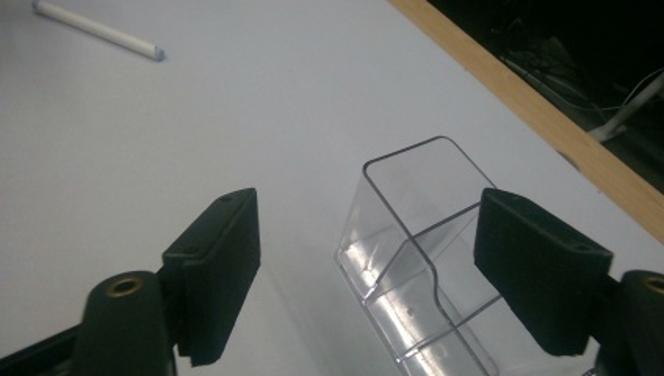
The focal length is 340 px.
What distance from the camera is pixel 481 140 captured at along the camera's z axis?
1.159ft

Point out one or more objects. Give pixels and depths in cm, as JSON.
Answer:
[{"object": "box", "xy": [415, 259], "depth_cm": 15.3}]

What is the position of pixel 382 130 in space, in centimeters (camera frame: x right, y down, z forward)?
(5.1, -5.6, 33.8)

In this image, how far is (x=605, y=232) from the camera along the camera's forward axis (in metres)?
0.307

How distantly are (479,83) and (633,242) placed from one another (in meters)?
0.225

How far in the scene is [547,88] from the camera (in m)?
1.803

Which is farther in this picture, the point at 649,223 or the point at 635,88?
the point at 635,88

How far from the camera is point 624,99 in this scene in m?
1.551

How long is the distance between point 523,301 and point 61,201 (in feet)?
0.945

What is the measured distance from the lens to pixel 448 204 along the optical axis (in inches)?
7.97

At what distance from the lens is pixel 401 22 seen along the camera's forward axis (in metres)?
0.469

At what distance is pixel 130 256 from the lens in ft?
0.746

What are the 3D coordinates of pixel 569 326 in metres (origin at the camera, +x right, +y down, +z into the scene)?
(0.050, 0.029, 0.071)

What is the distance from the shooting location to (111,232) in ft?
0.768

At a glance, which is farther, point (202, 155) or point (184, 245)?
point (202, 155)

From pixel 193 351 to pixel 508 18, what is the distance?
7.028ft

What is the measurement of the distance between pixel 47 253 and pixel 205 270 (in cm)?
22.5

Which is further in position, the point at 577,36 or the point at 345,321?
the point at 577,36
